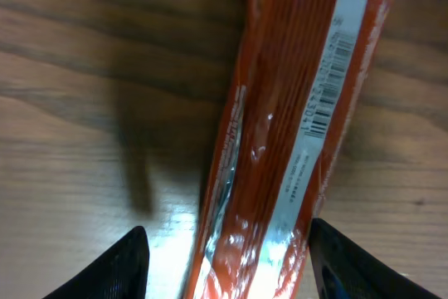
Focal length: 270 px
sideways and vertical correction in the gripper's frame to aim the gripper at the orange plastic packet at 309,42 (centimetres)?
right 2.6 centimetres, up 6.6 centimetres
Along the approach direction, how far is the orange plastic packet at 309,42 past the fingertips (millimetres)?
around 15 millimetres
